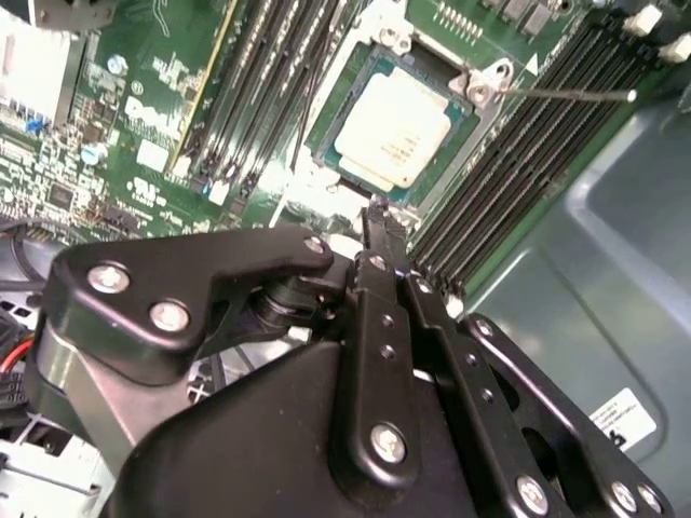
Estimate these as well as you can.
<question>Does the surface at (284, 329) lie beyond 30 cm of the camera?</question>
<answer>no</answer>
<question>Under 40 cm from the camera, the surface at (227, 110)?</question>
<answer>yes</answer>
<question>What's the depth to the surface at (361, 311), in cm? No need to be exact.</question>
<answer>10 cm or so.</answer>
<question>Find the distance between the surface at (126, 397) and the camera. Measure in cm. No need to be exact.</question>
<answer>Roughly 7 cm.</answer>
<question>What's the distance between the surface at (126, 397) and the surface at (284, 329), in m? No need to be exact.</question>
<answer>0.05 m</answer>
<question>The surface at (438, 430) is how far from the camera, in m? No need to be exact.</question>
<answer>Approximately 0.08 m.</answer>
